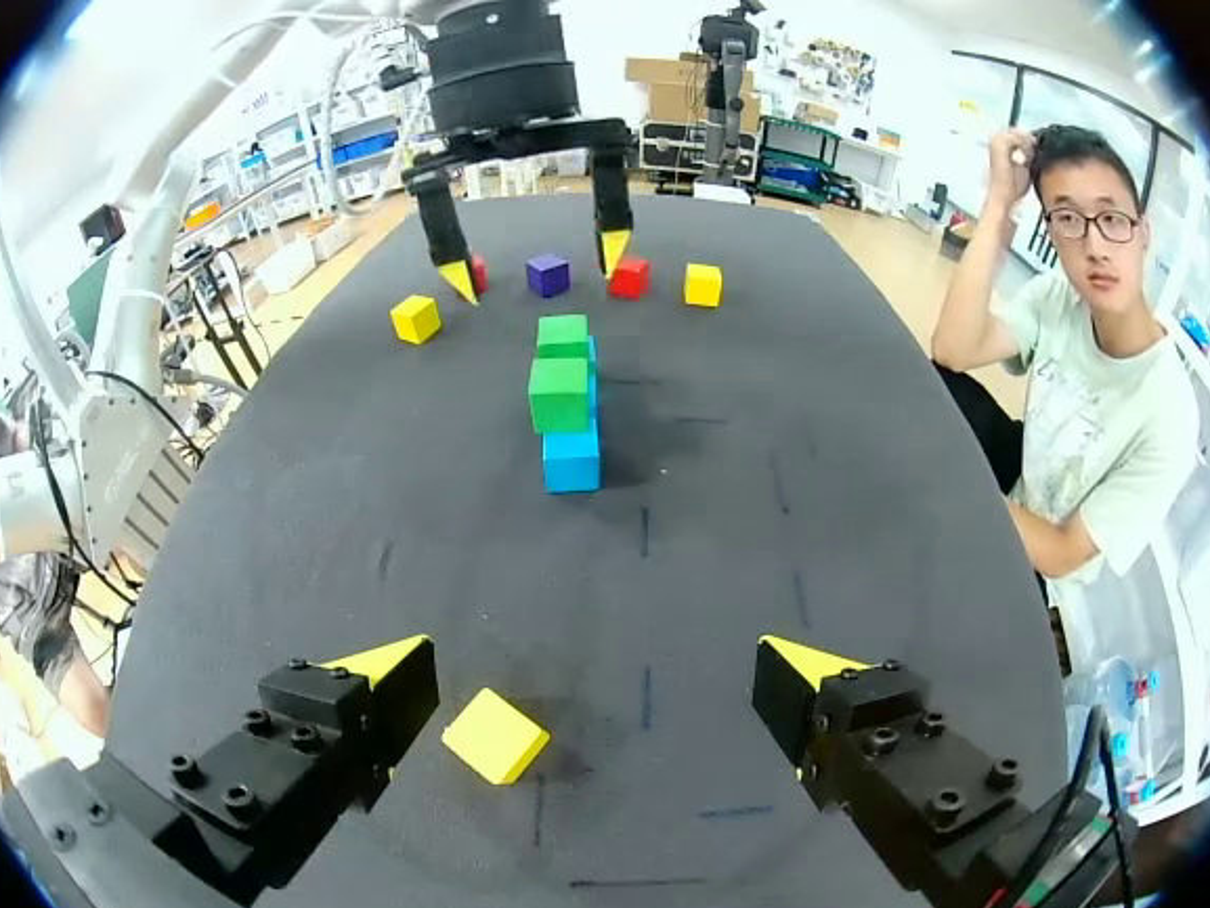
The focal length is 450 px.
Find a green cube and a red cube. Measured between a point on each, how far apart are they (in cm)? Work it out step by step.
Green cube: pixel (558, 382), depth ≈ 22.2 cm
Red cube: pixel (628, 282), depth ≈ 37.5 cm
Difference in the image plane ≈ 14.1 cm
Depth difference = 37.5 - 22.2 = 15.3 cm
Total distance = sqrt(difference in the image plane^2 + depth difference^2) = sqrt(14.1^2 + 15.3^2) = 20.8 cm
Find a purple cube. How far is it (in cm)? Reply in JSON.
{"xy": [548, 271], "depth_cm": 36.7}
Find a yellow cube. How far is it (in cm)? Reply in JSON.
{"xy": [493, 734], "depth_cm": 14.7}
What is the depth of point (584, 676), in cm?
19.1
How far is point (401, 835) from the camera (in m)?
0.138
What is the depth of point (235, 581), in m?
0.209
